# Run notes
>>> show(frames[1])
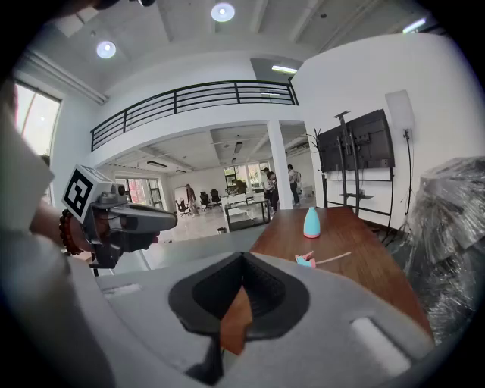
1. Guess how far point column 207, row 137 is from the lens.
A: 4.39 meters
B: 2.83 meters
B
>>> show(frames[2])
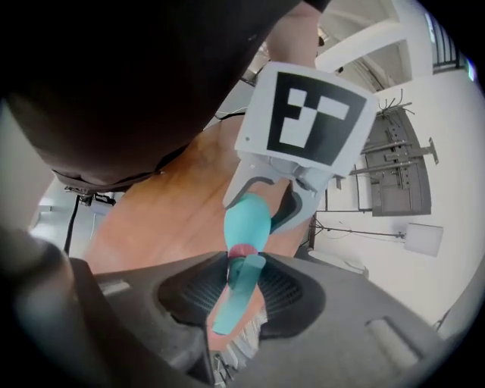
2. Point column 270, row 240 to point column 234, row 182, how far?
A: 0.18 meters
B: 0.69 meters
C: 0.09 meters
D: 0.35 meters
D
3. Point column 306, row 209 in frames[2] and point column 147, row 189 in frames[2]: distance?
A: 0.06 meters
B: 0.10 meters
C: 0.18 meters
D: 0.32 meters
D
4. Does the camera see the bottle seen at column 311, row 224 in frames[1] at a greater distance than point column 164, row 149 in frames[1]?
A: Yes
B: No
B
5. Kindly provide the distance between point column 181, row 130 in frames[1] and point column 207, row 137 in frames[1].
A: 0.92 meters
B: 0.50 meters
A
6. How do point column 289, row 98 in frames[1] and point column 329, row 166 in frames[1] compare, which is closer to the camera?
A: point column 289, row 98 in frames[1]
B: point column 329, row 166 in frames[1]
B
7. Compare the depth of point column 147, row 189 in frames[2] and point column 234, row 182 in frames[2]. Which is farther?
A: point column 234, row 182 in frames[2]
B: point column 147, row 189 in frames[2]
B
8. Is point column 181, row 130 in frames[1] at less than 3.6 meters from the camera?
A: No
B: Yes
B
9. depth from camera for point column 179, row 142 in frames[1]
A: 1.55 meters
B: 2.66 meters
B
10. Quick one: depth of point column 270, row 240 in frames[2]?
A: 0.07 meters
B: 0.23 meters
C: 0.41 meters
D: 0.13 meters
C
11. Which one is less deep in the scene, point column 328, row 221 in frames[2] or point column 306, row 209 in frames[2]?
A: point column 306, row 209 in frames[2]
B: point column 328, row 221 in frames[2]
A
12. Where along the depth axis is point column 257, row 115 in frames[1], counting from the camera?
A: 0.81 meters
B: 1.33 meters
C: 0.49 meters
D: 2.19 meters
D
